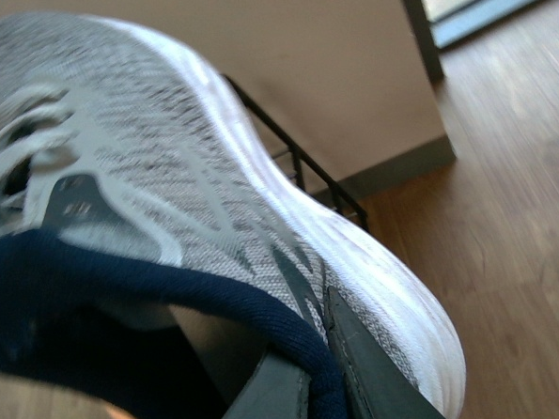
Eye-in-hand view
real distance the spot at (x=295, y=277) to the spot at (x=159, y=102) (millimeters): 88
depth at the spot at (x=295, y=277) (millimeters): 91
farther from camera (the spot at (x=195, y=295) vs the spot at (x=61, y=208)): spot at (x=61, y=208)
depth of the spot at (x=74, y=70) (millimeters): 145
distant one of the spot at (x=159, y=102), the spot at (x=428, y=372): spot at (x=159, y=102)
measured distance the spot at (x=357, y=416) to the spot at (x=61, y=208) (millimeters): 86
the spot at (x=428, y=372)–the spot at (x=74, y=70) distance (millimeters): 165
